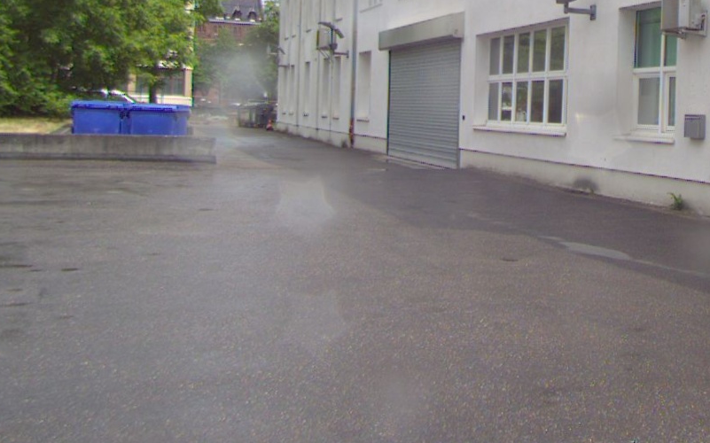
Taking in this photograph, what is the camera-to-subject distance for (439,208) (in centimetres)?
1235

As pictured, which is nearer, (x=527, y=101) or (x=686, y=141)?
(x=686, y=141)

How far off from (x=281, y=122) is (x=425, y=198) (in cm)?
3253

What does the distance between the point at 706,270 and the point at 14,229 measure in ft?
28.9

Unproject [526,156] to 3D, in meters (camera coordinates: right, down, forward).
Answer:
(3.52, -1.26, 17.66)

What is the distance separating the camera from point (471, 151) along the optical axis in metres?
20.6

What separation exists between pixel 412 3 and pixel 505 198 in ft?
41.1

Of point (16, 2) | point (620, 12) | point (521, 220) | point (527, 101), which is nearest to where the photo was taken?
point (521, 220)

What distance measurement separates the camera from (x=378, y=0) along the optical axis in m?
28.1

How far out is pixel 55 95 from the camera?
2638cm

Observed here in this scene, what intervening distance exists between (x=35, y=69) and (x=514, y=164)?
1589cm

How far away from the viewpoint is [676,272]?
1263 centimetres

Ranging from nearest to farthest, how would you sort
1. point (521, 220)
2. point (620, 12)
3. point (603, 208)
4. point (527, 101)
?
point (521, 220) → point (603, 208) → point (620, 12) → point (527, 101)

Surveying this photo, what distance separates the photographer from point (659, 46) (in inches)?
523

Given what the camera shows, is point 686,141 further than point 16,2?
No

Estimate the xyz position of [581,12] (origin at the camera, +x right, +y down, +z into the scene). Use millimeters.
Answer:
(4079, -3605, 15120)

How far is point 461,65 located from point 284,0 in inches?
1024

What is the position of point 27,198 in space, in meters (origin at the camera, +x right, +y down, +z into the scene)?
(-4.35, -0.34, 12.72)

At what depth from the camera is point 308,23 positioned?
1524 inches

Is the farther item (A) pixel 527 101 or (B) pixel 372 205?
(A) pixel 527 101

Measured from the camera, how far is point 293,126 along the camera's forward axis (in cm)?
4155

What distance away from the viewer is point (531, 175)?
17.2 metres

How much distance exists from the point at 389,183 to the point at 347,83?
16882mm
